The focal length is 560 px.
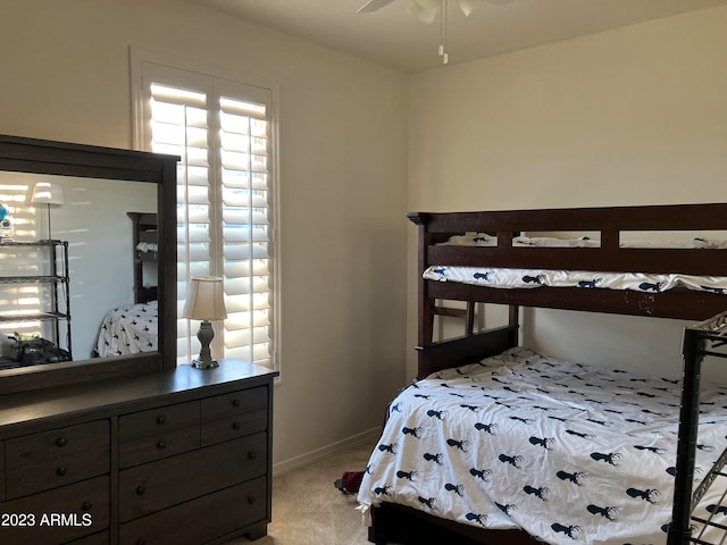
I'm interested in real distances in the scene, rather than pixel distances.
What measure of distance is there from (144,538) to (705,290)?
7.42 feet

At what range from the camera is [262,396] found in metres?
2.53

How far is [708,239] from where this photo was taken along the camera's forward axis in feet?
9.14

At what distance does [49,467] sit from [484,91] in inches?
122

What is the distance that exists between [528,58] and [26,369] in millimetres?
3095

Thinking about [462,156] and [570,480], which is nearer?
[570,480]

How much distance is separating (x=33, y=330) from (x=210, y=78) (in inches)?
57.0

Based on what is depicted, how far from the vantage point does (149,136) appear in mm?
2594

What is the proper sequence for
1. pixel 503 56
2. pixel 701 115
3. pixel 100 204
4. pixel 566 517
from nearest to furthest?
pixel 566 517, pixel 100 204, pixel 701 115, pixel 503 56

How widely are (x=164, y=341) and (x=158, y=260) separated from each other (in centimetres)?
37

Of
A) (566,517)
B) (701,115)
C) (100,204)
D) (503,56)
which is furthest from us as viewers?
(503,56)

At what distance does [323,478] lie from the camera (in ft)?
10.4

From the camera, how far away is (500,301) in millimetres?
2508

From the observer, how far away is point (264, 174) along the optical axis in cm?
308

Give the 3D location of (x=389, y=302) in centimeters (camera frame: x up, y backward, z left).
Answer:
(-21, -390, -18)

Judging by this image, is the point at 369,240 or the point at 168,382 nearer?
the point at 168,382

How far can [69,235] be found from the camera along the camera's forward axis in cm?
228

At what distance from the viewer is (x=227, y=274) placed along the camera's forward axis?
2941 millimetres

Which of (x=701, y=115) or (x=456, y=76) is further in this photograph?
(x=456, y=76)

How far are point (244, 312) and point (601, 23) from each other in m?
2.45

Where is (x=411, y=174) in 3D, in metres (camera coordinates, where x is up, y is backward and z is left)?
(0.70, -3.99, -0.34)

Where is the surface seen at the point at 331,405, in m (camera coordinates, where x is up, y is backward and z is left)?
(-0.85, -3.55, 0.21)

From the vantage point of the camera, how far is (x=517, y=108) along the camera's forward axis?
346 cm
